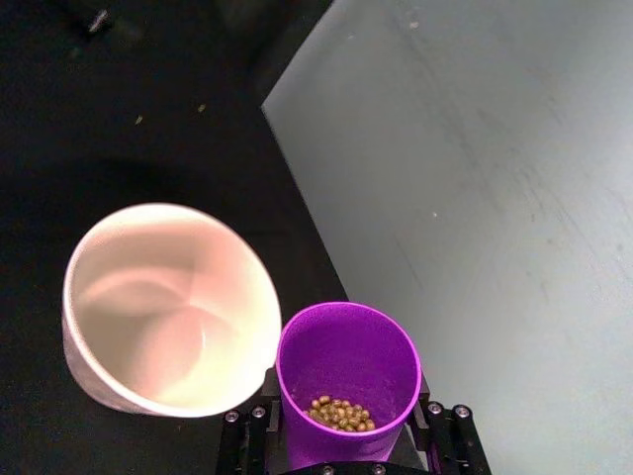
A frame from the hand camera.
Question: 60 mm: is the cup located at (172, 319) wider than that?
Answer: Yep

